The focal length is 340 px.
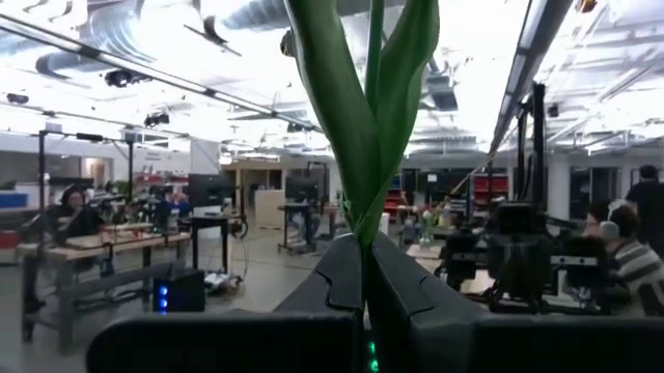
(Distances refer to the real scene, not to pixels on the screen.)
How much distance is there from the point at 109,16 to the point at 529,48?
3.019 m

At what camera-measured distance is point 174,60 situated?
11.244ft

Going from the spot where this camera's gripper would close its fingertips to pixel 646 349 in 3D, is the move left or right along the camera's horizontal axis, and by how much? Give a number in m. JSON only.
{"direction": "right", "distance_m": 0.022}

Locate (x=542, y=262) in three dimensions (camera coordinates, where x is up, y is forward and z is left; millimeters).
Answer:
(-92, 420, -262)

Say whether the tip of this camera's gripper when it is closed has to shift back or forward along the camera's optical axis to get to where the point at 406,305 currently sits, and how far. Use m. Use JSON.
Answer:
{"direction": "back", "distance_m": 0.047}

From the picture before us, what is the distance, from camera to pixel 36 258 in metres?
2.826

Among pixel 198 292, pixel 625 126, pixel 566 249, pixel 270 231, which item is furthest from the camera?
pixel 270 231

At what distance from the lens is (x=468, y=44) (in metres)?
3.522

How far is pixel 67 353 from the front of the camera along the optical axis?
8.555 feet

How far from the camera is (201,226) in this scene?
409.7cm

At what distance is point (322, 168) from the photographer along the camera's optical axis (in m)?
5.684

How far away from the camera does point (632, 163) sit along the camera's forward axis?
13.812ft

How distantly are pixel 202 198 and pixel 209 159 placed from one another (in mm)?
948

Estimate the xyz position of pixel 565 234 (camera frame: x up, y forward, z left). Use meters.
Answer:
(-0.059, 0.435, -0.303)

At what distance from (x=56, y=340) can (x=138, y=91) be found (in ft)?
10.532

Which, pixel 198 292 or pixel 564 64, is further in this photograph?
pixel 564 64

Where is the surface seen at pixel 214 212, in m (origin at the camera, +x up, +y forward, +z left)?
(-0.300, 4.264, 1.522)

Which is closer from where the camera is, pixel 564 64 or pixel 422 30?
pixel 422 30

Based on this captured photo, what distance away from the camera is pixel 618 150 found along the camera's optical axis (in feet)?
14.039

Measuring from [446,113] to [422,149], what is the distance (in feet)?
2.041

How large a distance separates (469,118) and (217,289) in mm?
4147

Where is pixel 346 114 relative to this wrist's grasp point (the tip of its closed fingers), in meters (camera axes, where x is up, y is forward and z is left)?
(0.039, -0.021, 0.007)

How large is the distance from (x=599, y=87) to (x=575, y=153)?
0.867m

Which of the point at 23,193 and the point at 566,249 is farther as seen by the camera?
the point at 23,193

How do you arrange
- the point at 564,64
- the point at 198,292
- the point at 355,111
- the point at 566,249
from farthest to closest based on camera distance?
1. the point at 564,64
2. the point at 198,292
3. the point at 566,249
4. the point at 355,111

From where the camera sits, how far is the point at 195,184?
4.123 metres

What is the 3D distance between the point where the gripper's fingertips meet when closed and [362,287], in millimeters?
36
